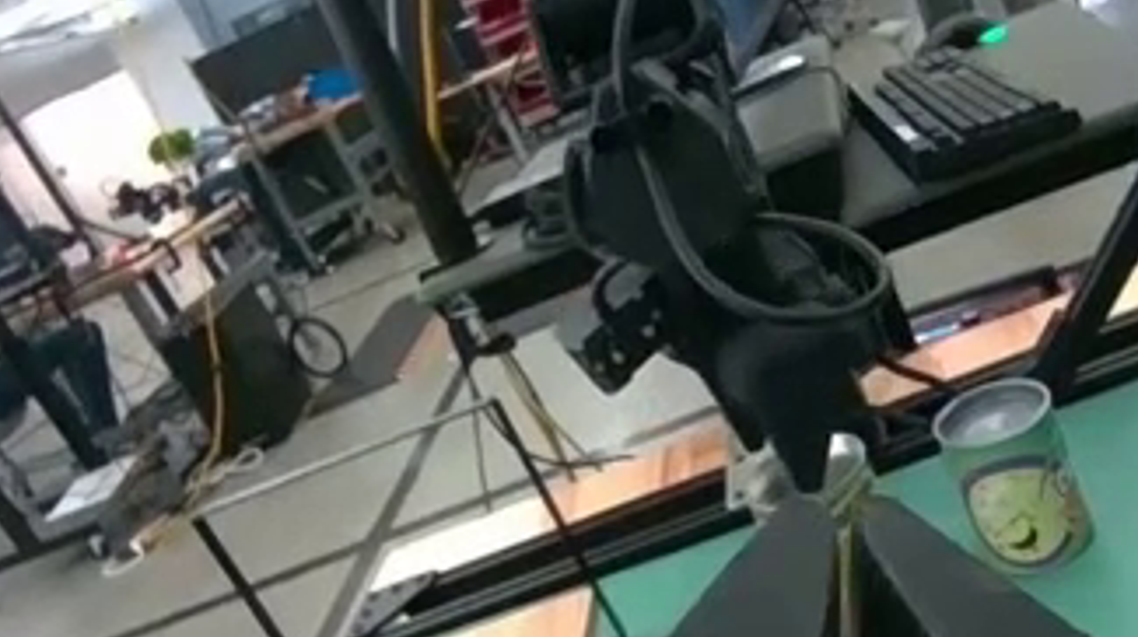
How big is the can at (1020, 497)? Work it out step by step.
True span ≈ 9.9 cm
Endpoints: (983, 385), (1043, 564)
Apparent span = √((1043 − 983)² + (564 − 385)²) = 189 px
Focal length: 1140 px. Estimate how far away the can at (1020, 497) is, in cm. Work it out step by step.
Distance from the camera = focal length × true span / apparent span = 1140 × 9.9 / 189 = 59.7 cm
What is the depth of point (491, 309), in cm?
115.2
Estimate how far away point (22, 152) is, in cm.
474.0
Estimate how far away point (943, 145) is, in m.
1.043
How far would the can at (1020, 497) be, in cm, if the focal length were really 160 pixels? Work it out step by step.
Distance from the camera = focal length × true span / apparent span = 160 × 9.9 / 189 = 8.4 cm
